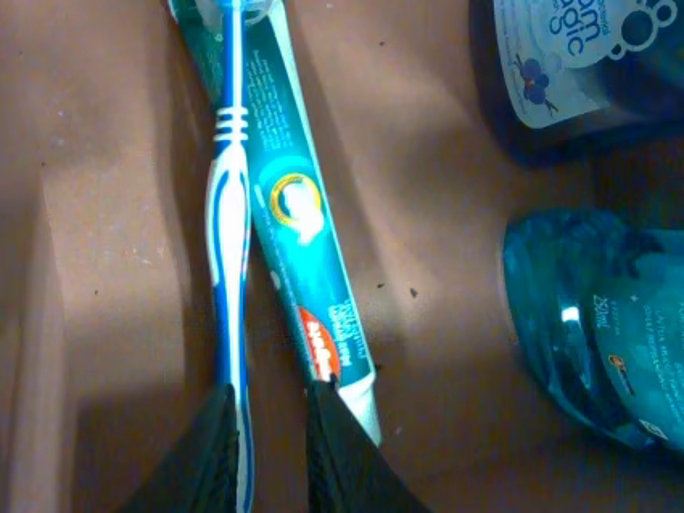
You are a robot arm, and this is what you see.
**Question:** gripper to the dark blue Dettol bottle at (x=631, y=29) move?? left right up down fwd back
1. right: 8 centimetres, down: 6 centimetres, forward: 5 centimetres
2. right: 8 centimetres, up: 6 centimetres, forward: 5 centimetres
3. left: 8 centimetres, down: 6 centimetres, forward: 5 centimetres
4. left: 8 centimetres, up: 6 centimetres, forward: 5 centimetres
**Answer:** 2

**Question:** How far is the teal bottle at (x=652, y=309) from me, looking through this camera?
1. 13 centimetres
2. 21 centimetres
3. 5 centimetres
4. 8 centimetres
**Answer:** 1

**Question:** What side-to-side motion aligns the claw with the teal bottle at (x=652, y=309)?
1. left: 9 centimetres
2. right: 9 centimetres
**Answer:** 2

